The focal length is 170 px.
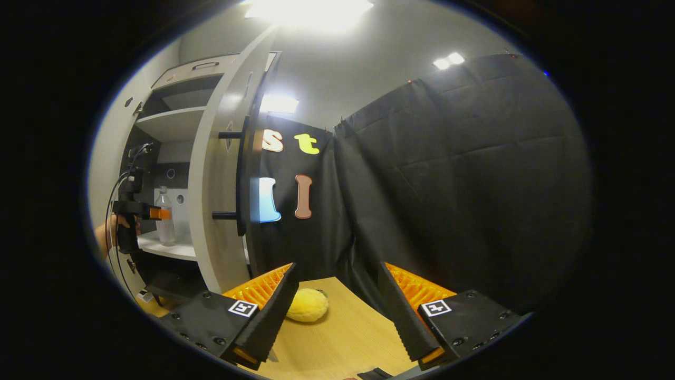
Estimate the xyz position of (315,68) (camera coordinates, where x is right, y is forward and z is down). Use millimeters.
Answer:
(-249, 1446, -1682)

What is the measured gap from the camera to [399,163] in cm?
88.6

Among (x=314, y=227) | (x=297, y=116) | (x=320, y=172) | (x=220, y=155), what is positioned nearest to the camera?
(x=220, y=155)

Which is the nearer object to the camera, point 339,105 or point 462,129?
point 462,129

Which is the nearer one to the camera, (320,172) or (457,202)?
(457,202)

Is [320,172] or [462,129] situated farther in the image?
[320,172]

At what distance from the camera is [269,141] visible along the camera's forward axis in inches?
39.88

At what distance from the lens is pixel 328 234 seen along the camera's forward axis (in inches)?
46.00

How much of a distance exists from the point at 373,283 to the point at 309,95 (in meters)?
2.081

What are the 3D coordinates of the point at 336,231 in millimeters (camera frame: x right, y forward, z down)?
(1, 1169, 308)

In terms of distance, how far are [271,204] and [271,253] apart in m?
0.327

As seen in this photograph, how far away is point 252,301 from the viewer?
0.076m

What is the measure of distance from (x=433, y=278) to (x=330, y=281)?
58.4 cm

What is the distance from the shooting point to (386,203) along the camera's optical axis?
3.148 feet

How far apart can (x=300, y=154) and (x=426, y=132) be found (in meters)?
0.859

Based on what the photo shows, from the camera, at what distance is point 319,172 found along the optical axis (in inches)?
49.97

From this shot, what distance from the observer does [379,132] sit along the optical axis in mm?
1013

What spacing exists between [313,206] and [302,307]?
776 millimetres

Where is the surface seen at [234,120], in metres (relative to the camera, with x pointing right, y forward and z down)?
(-0.158, 0.202, -0.128)

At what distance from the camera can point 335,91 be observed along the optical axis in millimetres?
1576

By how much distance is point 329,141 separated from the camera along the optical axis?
1.474 meters

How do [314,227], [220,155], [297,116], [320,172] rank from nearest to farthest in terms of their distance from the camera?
1. [220,155]
2. [314,227]
3. [320,172]
4. [297,116]

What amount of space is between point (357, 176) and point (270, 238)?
739 millimetres
